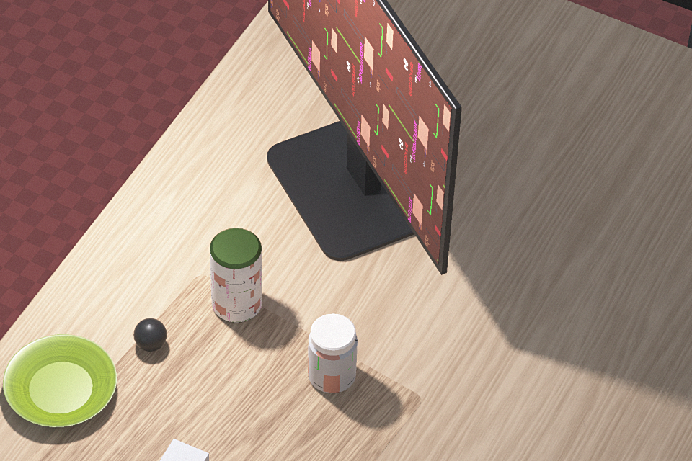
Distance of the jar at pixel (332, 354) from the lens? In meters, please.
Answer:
2.94 m.
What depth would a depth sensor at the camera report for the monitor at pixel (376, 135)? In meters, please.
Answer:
3.03 m.
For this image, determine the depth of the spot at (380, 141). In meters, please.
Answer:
3.03 m.
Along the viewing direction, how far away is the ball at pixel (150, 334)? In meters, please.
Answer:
3.01 m.
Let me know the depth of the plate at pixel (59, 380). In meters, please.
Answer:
3.00 m.
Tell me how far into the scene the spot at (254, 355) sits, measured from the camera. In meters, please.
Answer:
3.04 m.
